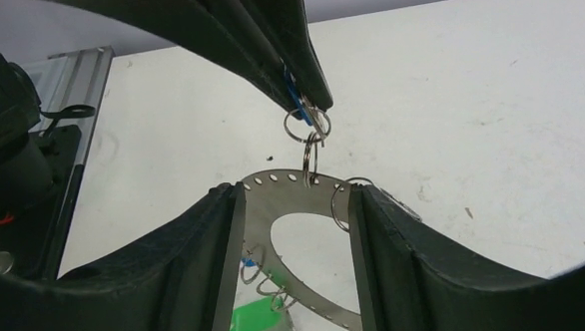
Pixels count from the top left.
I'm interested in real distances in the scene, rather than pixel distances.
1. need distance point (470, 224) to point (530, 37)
34.2 centimeters or so.
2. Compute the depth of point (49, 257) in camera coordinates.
It's roughly 37.4 centimeters from the lens.
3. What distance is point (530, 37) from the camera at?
Looks like 55.7 centimeters.
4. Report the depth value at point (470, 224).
Looks like 35.8 centimeters.
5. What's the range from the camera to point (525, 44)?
The camera is 54.5 centimeters from point (525, 44).
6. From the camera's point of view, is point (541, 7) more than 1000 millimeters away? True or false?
false
